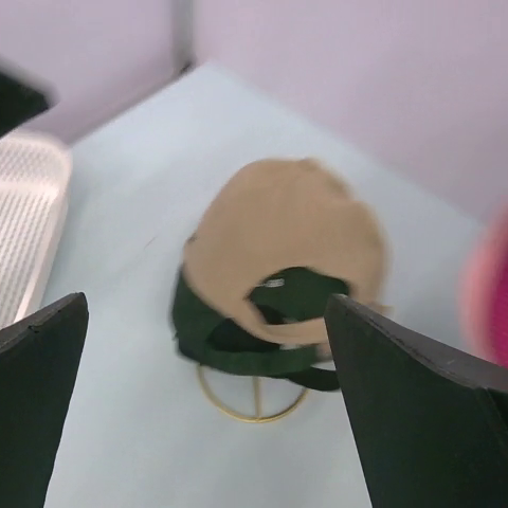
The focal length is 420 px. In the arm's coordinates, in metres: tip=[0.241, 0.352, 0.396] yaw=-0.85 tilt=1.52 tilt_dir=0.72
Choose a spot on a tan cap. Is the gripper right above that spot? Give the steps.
Tan cap: pixel (283, 214)
Spot straight below the gripper: (205, 464)
Gap right in the picture ≈ 0.059 m
Gap up in the picture ≈ 0.137 m
Picture right, in the arm's axes = (cos(yaw), sin(yaw)) = (cos(-0.85), sin(-0.85)) = (0.660, -0.751)
Picture up, in the arm's axes = (-sin(yaw), cos(yaw)) = (0.751, 0.660)
Move = gap right × picture right + gap up × picture up = 0.059 × (0.660, -0.751) + 0.137 × (0.751, 0.660) = (0.142, 0.046) m
New position = tip + move = (0.241, 0.352) + (0.142, 0.046) = (0.383, 0.398) m
Length of the move = √(0.142² + 0.046²) = 0.149 m
Lined up (within 0.02 m)? 0.149 ≥ 0.02, so no
